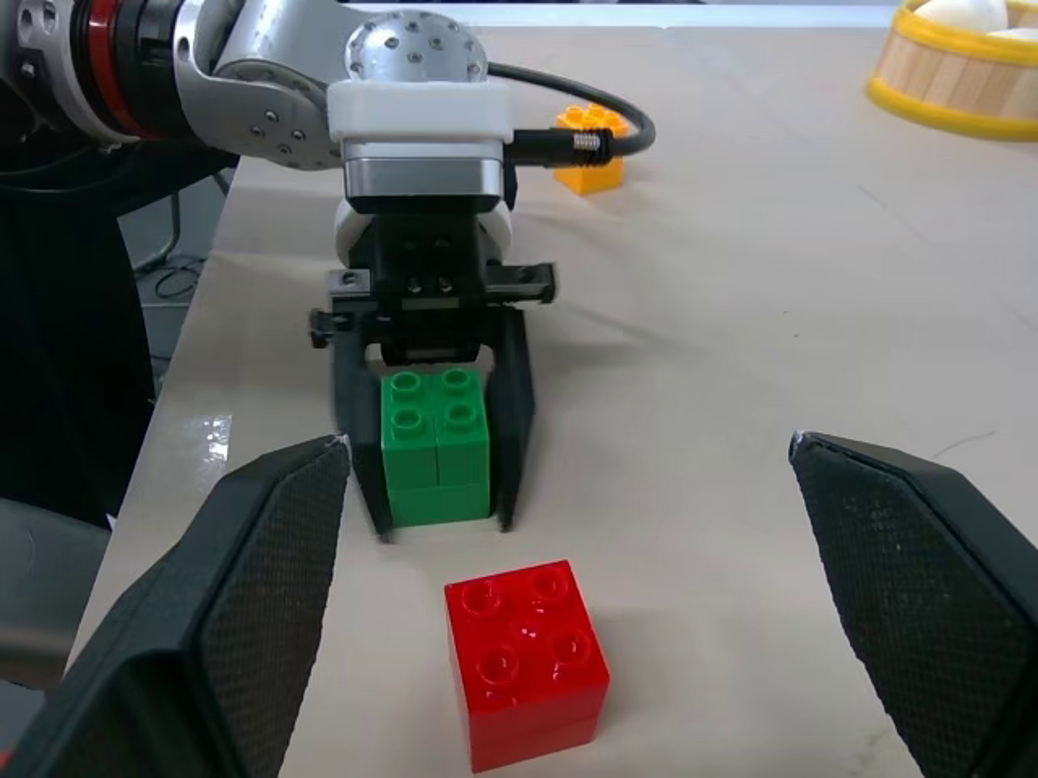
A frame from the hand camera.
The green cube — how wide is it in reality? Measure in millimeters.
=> 31
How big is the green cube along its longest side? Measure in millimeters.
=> 49
